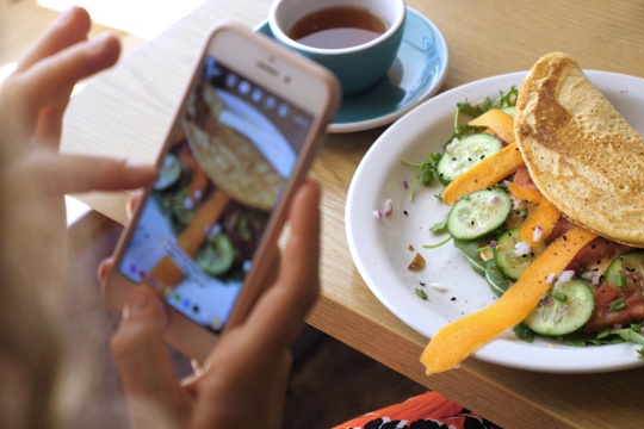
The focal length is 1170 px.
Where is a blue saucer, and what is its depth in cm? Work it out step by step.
Pixel: (397, 81)
Edge pixels: (328, 129), (445, 43)
Apparent span = √((445 − 328)² + (129 − 43)²) = 145 px
True span ≈ 9.8 cm
Distance = focal length × true span / apparent span = 1170 × 9.8 / 145 = 79.1 cm
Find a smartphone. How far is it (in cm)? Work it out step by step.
Pixel: (223, 184)
Edge pixels: (166, 339), (278, 45)
Apparent span = √((278 − 166)² + (339 − 45)²) = 315 px
True span ≈ 13.3 cm
Distance = focal length × true span / apparent span = 1170 × 13.3 / 315 = 49.4 cm
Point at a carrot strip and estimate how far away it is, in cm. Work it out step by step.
Pixel: (505, 306)
Edge pixels: (427, 371), (592, 232)
Apparent span = √((592 − 427)² + (371 − 232)²) = 216 px
True span ≈ 11.5 cm
Distance = focal length × true span / apparent span = 1170 × 11.5 / 216 = 62.3 cm
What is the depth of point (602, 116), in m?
0.72
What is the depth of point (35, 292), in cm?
40.0
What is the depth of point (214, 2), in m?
0.89
